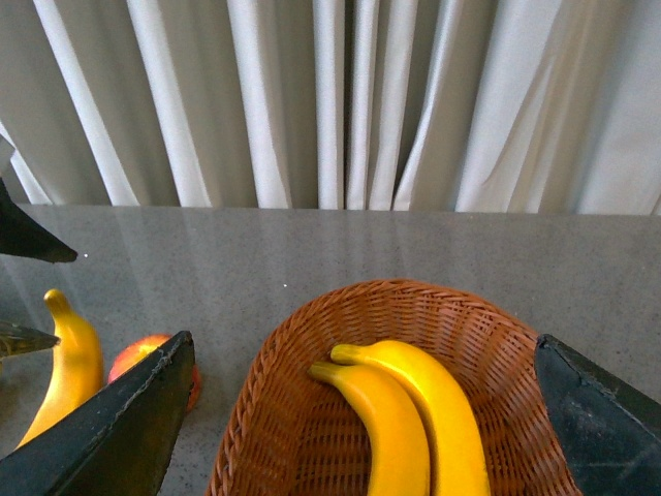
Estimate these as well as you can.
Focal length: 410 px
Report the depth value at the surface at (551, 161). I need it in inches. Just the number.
23.0
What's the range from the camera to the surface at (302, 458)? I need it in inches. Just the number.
11.8
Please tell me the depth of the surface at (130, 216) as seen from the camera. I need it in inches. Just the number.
25.7
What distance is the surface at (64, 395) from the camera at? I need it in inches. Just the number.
10.8
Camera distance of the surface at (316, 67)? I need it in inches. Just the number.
21.2
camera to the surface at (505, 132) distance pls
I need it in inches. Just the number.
21.4
